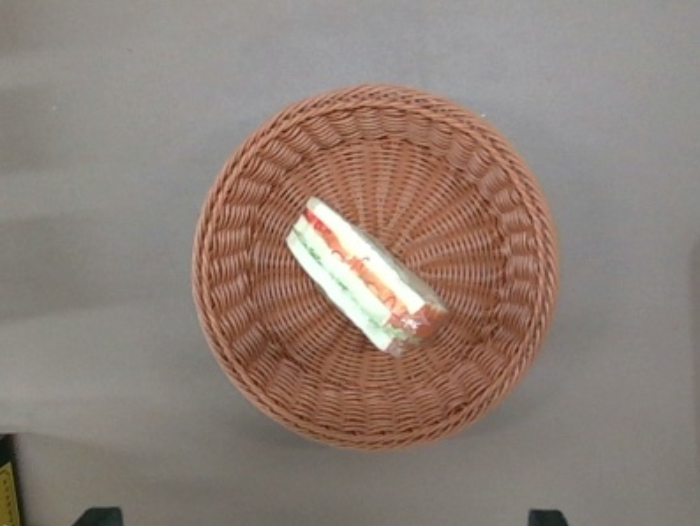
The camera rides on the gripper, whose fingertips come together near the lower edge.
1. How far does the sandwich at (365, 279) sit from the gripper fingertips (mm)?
roughly 342 mm
